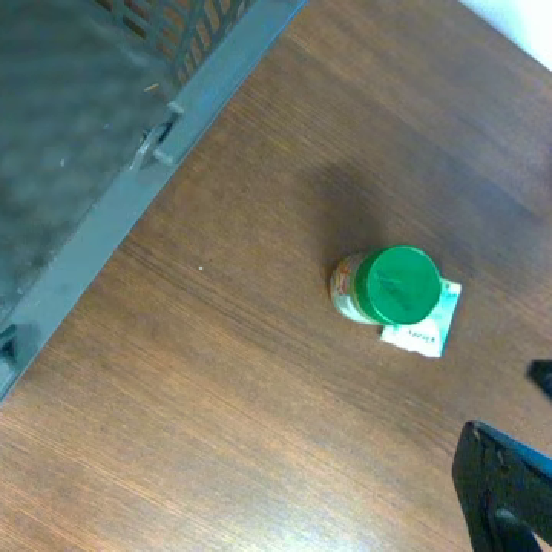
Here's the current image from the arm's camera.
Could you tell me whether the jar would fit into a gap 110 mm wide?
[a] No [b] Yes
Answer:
[b]
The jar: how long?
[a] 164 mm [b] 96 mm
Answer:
[b]
